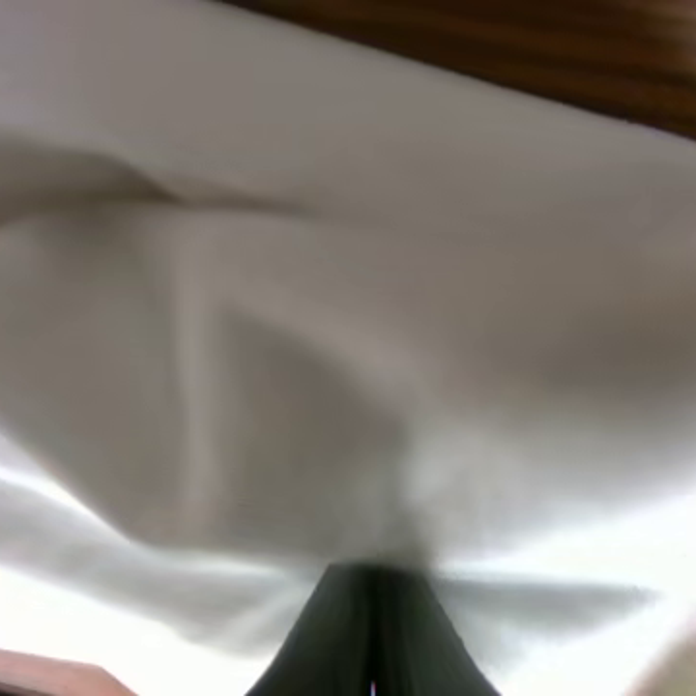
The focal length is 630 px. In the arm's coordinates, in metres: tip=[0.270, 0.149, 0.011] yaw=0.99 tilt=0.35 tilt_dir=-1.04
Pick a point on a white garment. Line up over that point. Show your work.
White garment: pixel (246, 306)
Where the gripper would land: (380, 520)
Offset right in the picture: about -0.020 m
Offset up in the picture: about 0.037 m
Picture right, in the arm's axes = (cos(yaw), sin(yaw)) = (cos(0.99), sin(0.99)) = (0.549, 0.836)
Picture up, in the arm's axes = (-sin(yaw), cos(yaw)) = (-0.836, 0.549)
Move = offset right * picture right + offset up * picture up = -0.020 * (0.549, 0.836) + 0.037 * (-0.836, 0.549) = (-0.042, 0.004) m
New position = tip + move = (0.270, 0.149) + (-0.042, 0.004) = (0.228, 0.153) m
Length of the move = sqrt((-0.042)^2 + 0.004^2) = 0.042 m
Lined up before the move (within 0.02 m)? 0.042 >= 0.02, so no
